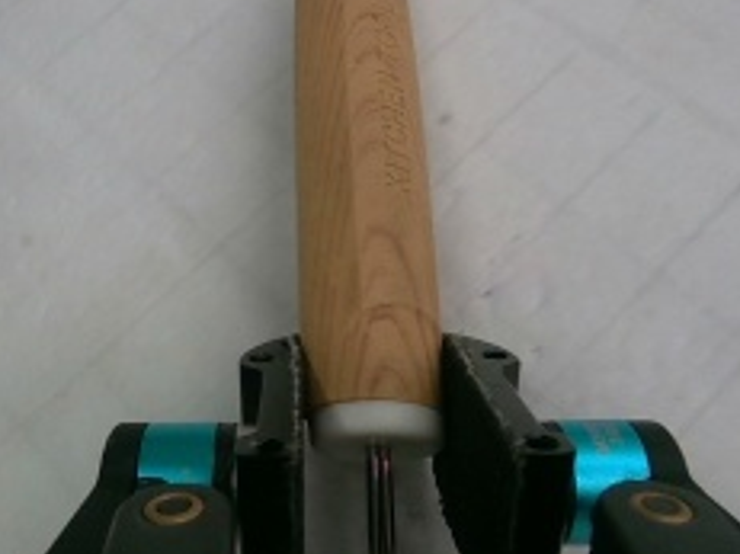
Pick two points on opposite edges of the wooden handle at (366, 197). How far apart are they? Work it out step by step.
Actual span ≈ 1.8 cm
Edge pixels: (299, 200), (427, 196)
Span in the image = sqrt((427 - 299)^2 + (200 - 196)^2) = 128 px
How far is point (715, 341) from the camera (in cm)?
11.2
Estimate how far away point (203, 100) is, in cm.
13.8
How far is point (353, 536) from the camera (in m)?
0.10
